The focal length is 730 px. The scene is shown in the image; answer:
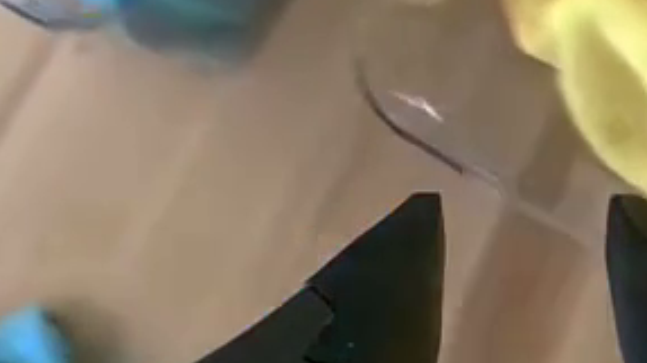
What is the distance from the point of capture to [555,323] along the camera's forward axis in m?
0.283

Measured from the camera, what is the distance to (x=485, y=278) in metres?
0.293

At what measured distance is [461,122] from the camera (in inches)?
11.98

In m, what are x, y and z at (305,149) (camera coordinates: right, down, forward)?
(-0.007, -0.014, 0.322)

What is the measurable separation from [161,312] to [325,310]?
270mm

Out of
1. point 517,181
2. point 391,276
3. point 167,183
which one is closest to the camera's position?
point 391,276

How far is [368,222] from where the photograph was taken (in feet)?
1.018

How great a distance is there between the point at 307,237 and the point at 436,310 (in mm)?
220

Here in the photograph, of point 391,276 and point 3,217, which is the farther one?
point 3,217

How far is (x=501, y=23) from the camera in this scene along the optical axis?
30.4 centimetres

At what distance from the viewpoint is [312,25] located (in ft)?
1.080

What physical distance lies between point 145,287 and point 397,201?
0.113m

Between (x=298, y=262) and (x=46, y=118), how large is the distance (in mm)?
137

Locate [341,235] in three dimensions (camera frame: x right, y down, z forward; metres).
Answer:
(0.009, 0.022, 0.313)

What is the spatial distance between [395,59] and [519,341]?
12.9cm

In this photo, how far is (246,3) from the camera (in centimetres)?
31.3

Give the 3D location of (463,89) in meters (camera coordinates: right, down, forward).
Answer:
(0.059, -0.039, 0.305)

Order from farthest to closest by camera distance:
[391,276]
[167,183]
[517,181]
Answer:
[167,183]
[517,181]
[391,276]

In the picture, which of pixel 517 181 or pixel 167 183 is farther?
pixel 167 183

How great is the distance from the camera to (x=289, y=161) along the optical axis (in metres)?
0.323

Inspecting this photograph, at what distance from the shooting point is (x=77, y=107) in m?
0.355

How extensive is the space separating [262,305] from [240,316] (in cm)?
1.0

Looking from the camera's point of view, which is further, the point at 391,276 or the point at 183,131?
the point at 183,131
